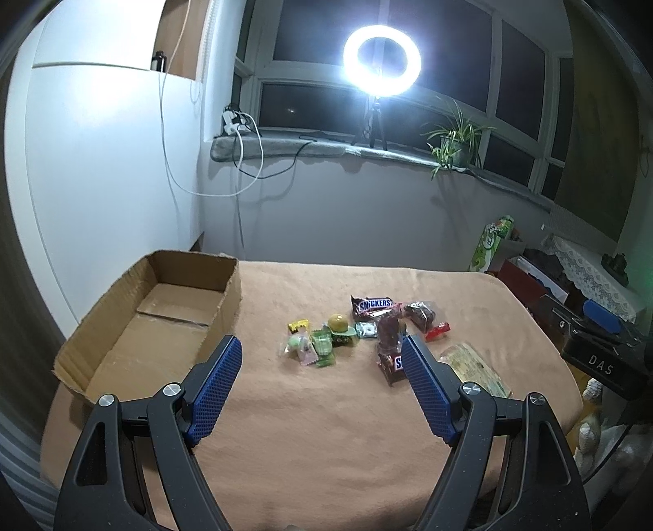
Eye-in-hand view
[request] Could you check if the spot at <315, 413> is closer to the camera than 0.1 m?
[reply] No.
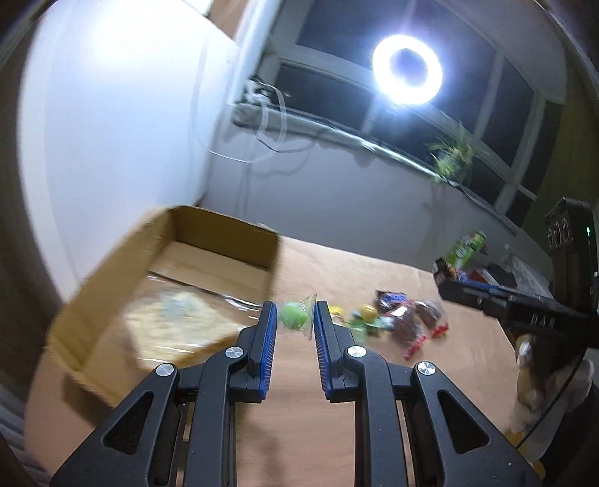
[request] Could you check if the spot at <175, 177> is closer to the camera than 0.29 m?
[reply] No.
